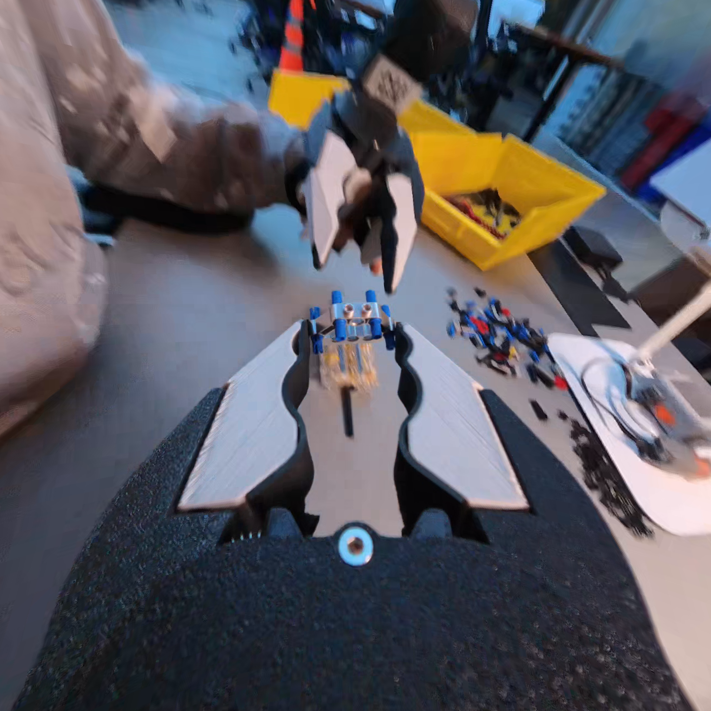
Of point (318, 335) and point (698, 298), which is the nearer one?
point (318, 335)

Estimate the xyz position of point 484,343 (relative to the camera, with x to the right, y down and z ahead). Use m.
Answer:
(0.148, -0.014, 0.342)

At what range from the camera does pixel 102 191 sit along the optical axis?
32.5cm

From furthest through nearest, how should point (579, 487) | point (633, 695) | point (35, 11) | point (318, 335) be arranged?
1. point (35, 11)
2. point (318, 335)
3. point (579, 487)
4. point (633, 695)

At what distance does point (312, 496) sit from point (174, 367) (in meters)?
0.149

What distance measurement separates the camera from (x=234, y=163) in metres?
0.298

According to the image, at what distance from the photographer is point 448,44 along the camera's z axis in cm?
18.7

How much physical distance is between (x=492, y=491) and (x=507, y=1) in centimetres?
451.2

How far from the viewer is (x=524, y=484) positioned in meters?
0.066

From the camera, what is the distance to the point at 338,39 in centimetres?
206.9

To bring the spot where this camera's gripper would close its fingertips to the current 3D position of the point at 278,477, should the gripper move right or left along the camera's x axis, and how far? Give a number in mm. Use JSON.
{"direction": "left", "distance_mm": 17}

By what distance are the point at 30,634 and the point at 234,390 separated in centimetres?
17.6

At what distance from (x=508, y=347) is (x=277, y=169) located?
12.16 inches

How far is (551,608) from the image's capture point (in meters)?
0.045

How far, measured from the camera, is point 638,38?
3690mm

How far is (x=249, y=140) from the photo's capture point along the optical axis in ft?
0.935

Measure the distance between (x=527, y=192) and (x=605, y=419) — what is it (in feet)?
1.583

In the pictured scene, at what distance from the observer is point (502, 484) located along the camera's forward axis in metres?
0.066

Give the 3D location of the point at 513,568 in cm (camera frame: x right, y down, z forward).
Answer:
(2.6, 3.5, 4.9)

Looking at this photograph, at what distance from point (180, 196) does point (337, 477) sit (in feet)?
1.093

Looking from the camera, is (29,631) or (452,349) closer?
(29,631)

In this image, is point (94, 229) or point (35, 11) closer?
point (35, 11)

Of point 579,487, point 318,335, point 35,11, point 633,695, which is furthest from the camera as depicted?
point 35,11

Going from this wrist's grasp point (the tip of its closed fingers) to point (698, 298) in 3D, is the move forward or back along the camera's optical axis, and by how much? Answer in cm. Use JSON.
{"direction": "forward", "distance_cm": 13.8}

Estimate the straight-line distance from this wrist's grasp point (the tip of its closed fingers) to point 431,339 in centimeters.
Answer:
20.0

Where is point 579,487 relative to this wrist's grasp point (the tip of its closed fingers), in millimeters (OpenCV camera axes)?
(49, 43, -87)

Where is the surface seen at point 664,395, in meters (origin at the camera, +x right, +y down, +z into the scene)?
(0.326, 0.042, 0.315)
